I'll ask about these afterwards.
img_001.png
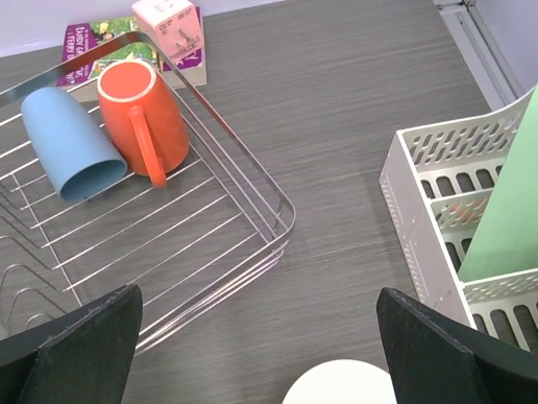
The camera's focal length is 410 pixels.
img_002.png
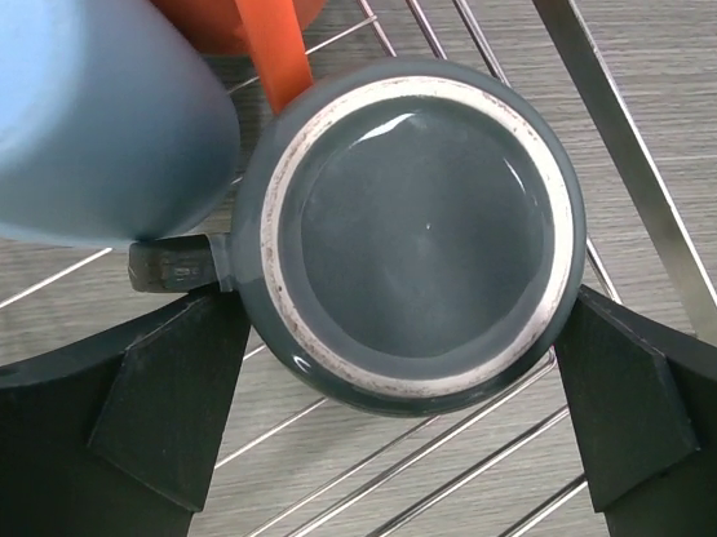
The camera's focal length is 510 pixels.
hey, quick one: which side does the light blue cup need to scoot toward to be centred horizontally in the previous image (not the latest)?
right
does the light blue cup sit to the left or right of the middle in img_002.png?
left
